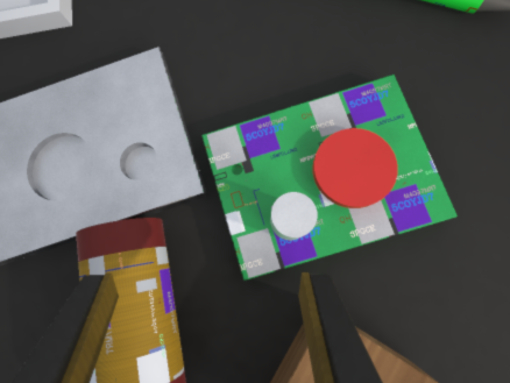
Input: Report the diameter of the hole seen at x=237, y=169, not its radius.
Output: 0.6 cm
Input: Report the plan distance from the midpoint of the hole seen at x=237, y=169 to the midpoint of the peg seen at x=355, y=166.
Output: 6.3 cm
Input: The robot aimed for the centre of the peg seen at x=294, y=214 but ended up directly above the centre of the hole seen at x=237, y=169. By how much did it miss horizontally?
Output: 4.1 cm
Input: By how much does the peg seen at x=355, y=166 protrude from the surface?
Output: 0.7 cm
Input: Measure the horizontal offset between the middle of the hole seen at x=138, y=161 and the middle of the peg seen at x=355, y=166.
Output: 12.1 cm
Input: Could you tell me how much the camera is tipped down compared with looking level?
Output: 80 deg
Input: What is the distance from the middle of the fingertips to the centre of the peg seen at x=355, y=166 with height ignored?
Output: 8.6 cm
